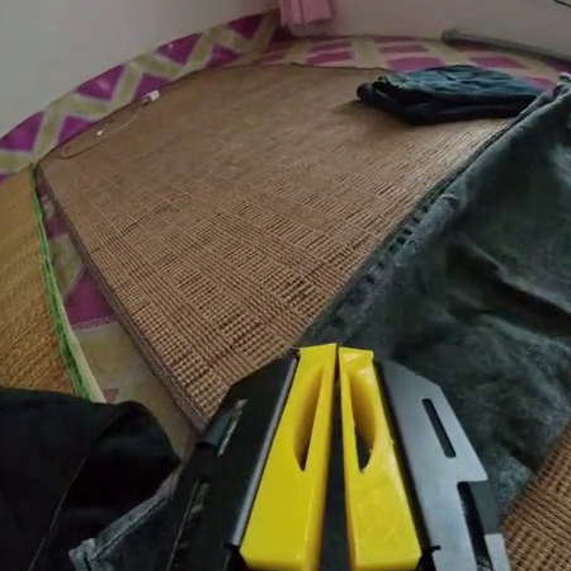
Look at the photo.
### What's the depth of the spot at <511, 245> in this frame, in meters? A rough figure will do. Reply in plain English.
The estimated depth of the spot at <511, 245> from the camera is 0.33 m.

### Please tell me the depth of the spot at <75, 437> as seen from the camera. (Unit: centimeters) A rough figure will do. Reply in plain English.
In camera coordinates, the spot at <75, 437> has a depth of 22 cm.

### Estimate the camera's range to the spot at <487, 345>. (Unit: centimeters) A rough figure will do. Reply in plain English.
The camera is separated from the spot at <487, 345> by 25 cm.

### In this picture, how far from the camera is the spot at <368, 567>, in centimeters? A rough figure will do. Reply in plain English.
Measured from the camera, the spot at <368, 567> is 5 cm away.

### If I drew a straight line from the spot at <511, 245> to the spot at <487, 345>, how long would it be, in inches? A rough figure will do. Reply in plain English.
The distance from the spot at <511, 245> to the spot at <487, 345> is 5 in.

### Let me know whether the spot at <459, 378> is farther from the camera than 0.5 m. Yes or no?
no

